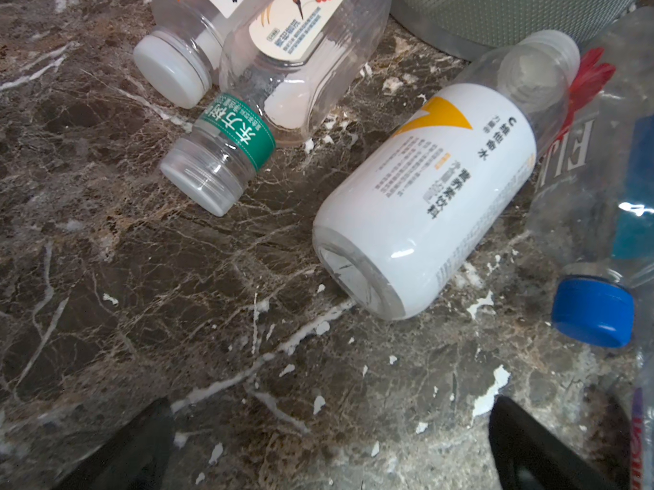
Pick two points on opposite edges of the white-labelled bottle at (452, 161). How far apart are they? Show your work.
Real size ≈ 5.8 cm
Edge pixels: (404, 124), (508, 204)
Apparent size = sqrt((508 - 404)^2 + (204 - 124)^2) = 131 px
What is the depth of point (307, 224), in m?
0.20
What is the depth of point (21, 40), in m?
0.23
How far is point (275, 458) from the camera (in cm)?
16.2
